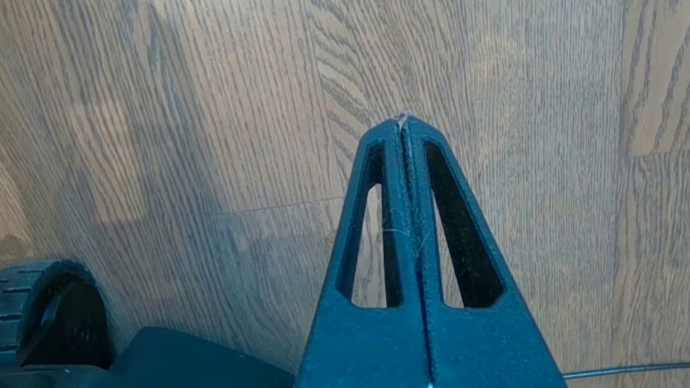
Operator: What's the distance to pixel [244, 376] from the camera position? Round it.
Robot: 52 cm.
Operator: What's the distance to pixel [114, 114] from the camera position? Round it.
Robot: 48 cm.
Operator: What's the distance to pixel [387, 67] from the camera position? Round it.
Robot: 45 cm.
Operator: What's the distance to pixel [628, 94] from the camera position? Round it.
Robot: 45 cm.
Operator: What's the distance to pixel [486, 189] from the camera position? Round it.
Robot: 49 cm.
